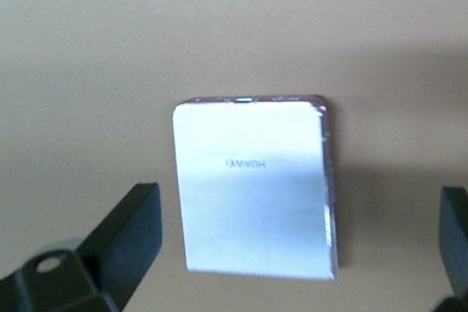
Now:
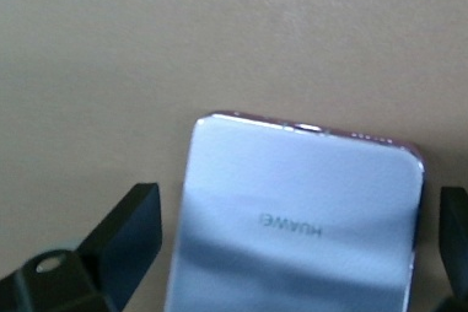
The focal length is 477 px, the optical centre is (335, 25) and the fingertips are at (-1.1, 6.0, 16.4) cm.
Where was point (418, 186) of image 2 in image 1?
[318, 125]
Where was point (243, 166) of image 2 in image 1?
[208, 133]
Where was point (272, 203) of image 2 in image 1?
[230, 153]
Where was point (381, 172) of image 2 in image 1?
[293, 121]
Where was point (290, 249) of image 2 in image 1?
[250, 192]
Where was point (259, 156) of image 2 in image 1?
[217, 125]
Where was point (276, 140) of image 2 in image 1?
[225, 112]
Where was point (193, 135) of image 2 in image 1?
[173, 119]
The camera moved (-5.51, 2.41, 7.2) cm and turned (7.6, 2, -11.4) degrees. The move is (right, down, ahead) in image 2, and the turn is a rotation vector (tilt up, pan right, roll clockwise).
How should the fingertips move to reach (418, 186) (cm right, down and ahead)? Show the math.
In image 1: (318, 125)
Lens distortion: small
With the camera's turn undone = (318, 125) rotated by (-7.6, -2, 11.4) degrees = (274, 186)
Shift in x = 274 − 418 = -144 px
Pixels from centre = 274 − 335 = -61 px
Depth = (focal length × move right − pixels from centre × move ahead) / shift = (477 × (-5.51) − (-61) × 7.2) / (-144) = (-2628.27 − (-439.2)) / (-144) = -2189.07 / (-144) = 15.2 cm
Right of the camera = (x − centre x) × depth / focal length = (418 − 335) × 15.2 / 477 = 2.6 cm
Down from the camera = (y − centre y) × depth / focal length = (186 − 25) × 15.2 / 477 = 5.1 cm
Offset = (right, down, depth) − fingertips = (2.6, 5.1, 15.2) − (-1.1, 6.0, 16.4) = (3.7, -0.9, -1.2) cm
Between the fingers? maybe
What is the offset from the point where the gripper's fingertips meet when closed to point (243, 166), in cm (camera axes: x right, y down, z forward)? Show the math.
In image 1: (208, 133)
Lens distortion: small
With the camera's turn undone = (208, 133) rotated by (-7.6, -2, 11.4) degrees = (159, 172)
Shift in x = 159 − 243 = -84 px
Pixels from centre = 159 − 335 = -176 px
Depth = (focal length × move right − pixels from centre × move ahead) / shift = (477 × (-5.51) − (-176) × 7.2) / (-84) = (-2628.27 − (-1267.2)) / (-84) = -1361.07 / (-84) = 16.2 cm
Right of the camera = (x − centre x) × depth / focal length = (243 − 335) × 16.2 / 477 = -3.1 cm
Down from the camera = (y − centre y) × depth / focal length = (166 − 25) × 16.2 / 477 = 4.8 cm
Offset = (right, down, depth) − fingertips = (-3.1, 4.8, 16.2) − (-1.1, 6.0, 16.4) = (-2.0, -1.2, -0.2) cm
Between the fingers? maybe
